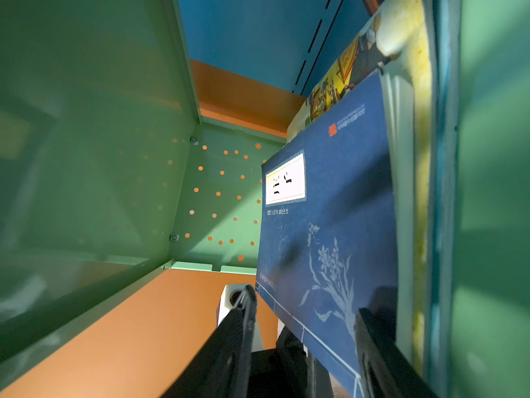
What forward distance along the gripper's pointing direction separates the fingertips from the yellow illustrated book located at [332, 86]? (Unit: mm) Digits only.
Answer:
132
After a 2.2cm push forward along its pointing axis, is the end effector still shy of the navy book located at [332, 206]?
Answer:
yes
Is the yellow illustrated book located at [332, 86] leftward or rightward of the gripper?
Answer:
right
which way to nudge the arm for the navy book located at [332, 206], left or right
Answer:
right
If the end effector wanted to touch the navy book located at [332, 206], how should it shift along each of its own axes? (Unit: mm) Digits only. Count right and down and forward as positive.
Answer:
21, -23, 50
